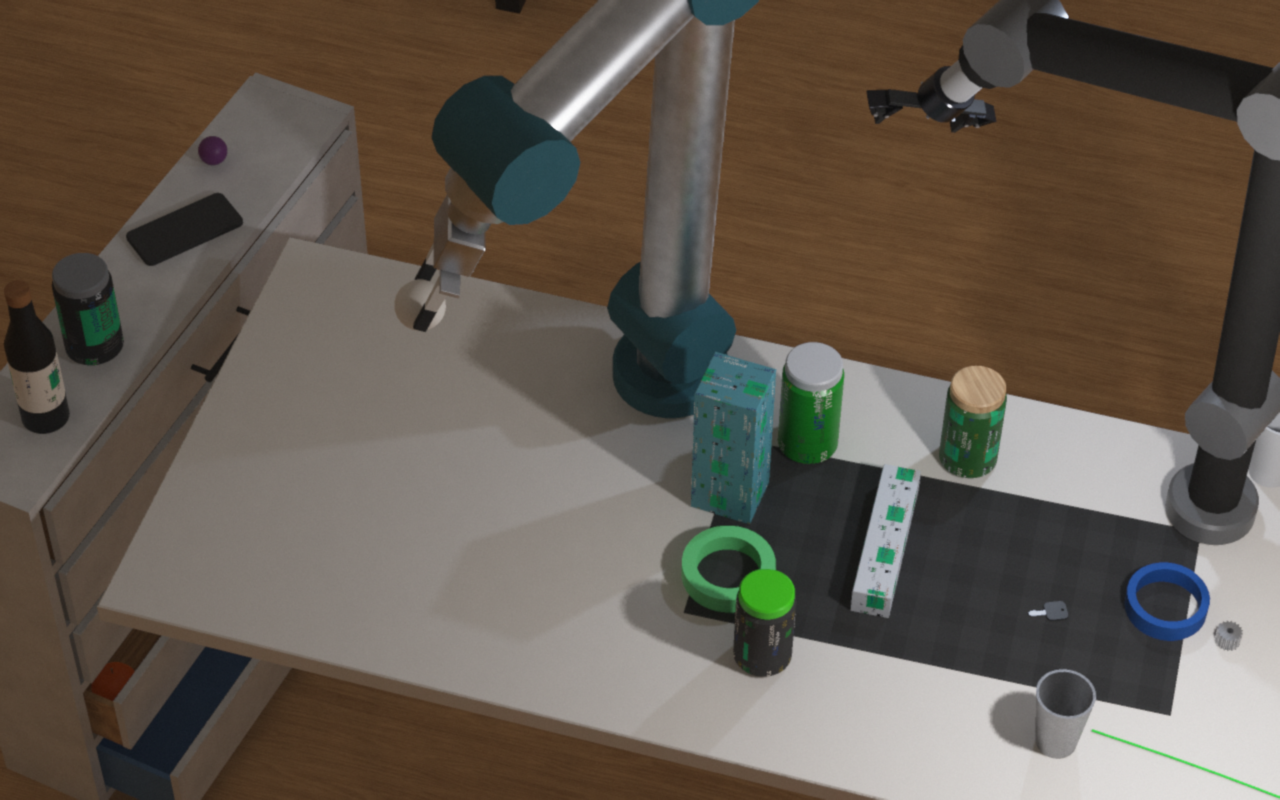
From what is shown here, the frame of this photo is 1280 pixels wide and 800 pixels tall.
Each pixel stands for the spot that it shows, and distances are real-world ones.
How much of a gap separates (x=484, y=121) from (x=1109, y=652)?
96.4cm

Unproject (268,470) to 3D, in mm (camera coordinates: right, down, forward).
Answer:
(-447, 85, 3435)

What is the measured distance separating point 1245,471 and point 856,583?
0.473 meters

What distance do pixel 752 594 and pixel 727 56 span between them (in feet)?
1.948

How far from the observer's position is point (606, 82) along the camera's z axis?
2975 millimetres

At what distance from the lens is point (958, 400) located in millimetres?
3342

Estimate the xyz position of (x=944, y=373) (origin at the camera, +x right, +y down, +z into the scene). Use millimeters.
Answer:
(481, -42, 4510)

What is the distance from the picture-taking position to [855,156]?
4830 millimetres

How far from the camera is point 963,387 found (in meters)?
3.351

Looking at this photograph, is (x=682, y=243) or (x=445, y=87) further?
(x=445, y=87)

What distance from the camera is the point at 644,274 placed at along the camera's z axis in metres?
3.378

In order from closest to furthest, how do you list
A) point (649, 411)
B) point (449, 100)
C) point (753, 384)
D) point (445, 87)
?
point (449, 100), point (753, 384), point (649, 411), point (445, 87)

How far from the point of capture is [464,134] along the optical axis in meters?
2.943

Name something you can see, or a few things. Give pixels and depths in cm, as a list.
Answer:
- cup [1062,711]: 317.9 cm
- ball [414,303]: 312.6 cm

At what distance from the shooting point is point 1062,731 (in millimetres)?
3119

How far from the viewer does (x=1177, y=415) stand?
14.619 ft

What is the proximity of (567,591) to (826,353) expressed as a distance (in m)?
0.415

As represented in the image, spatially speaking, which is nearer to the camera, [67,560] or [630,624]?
[630,624]
